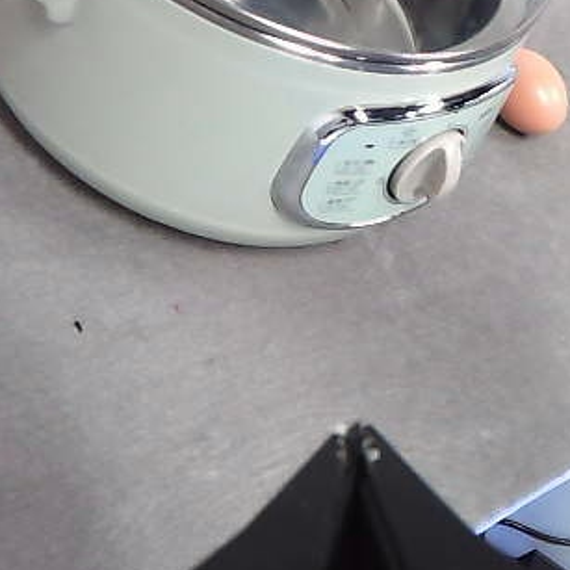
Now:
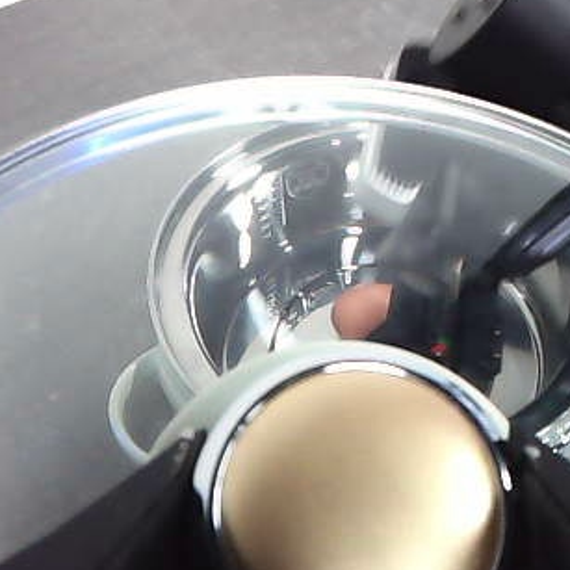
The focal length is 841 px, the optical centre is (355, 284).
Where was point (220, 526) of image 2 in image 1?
moved
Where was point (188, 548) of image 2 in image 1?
on the gripper
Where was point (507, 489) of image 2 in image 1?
moved
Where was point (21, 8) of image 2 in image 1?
out of view
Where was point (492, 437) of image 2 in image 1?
moved
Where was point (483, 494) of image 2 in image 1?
moved
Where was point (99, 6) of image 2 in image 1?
out of view
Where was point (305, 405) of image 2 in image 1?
out of view
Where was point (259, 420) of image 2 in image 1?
out of view
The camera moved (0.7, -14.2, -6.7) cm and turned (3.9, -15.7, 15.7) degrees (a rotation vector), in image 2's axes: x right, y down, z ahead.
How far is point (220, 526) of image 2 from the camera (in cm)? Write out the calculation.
Same point in image 1: it moved, so can't triangulate
Estimated depth ≈ 10.8 cm
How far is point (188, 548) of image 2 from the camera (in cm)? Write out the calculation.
Same point in image 1: it moves with the camera, so can't triangulate
Estimated depth ≈ 11.1 cm
